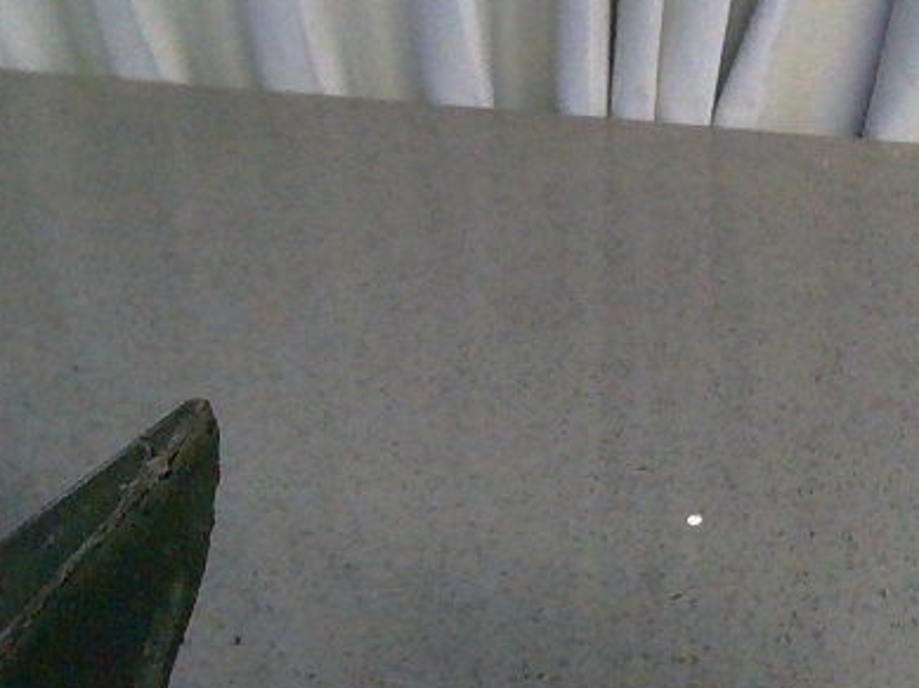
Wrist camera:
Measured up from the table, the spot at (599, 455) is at 0.0 cm.
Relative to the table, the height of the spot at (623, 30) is 6.8 cm.
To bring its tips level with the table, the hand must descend 23.7 cm.
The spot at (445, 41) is 4.9 cm above the table.
